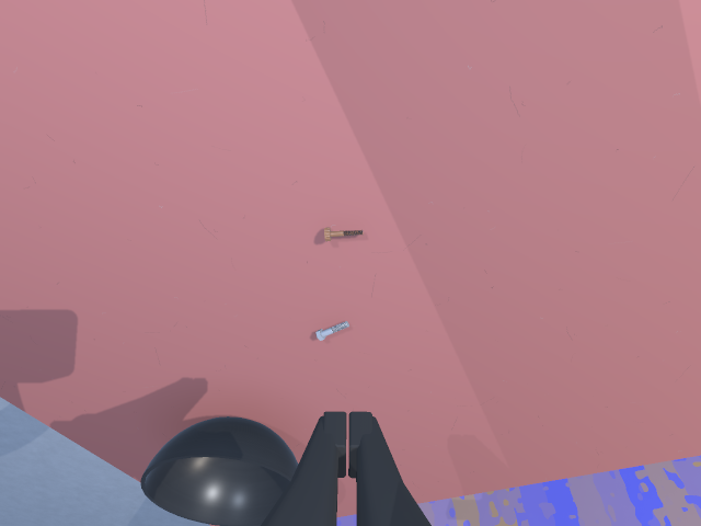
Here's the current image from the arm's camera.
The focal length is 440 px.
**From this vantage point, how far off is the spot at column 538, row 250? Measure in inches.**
9.4

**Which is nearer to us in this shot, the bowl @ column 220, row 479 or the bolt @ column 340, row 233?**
bolt

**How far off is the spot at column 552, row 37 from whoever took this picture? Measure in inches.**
6.8

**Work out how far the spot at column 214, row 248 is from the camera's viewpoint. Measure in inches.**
9.6

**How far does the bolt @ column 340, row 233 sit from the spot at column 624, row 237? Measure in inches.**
5.9

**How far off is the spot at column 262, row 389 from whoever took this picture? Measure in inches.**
12.9

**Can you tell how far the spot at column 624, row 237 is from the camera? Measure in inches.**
9.2

